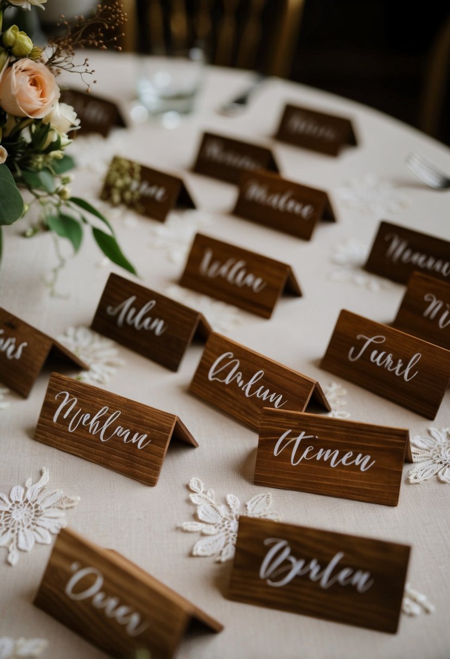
By my estimate, the floral lace embroidery at pixel (222, 520) is 0.516 metres from the camera.
Comparing the eucalyptus leaf at pixel (112, 249) with the folded wood card at pixel (108, 428), the object at greater depth is the eucalyptus leaf.
Along the camera's viewing axis, the tented wooden name card at pixel (320, 573) is 0.475 metres out.
From where the picture was taken, the spot at pixel (30, 354) is about 0.589 metres away.
Looking through the camera, the spot at pixel (109, 303) is about 0.636 metres away.
From the lens, the spot at pixel (236, 317) is about 0.662 metres away.
